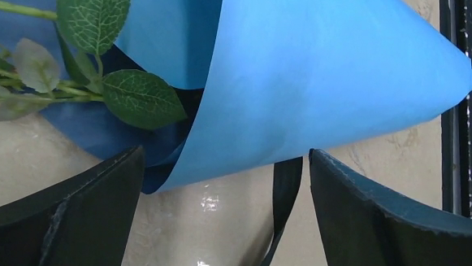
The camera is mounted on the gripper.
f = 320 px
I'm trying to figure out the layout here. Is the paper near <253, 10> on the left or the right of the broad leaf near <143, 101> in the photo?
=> right
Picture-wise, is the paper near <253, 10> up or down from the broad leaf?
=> up
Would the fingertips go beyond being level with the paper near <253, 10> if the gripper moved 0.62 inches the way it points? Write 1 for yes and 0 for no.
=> 0
